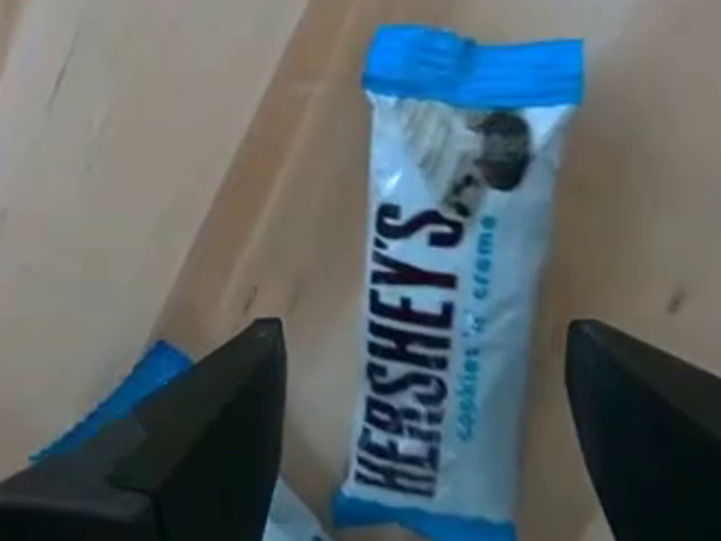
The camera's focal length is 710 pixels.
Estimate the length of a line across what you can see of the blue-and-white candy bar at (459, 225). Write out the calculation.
Actual size: about 8.5 cm
Opposite edges: (429, 537), (477, 42)
Size in the image = sqrt((477 - 429)^2 + (537 - 42)^2) = 497 px
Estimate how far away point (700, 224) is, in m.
0.120
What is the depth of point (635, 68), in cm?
11.5
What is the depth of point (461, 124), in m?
0.104
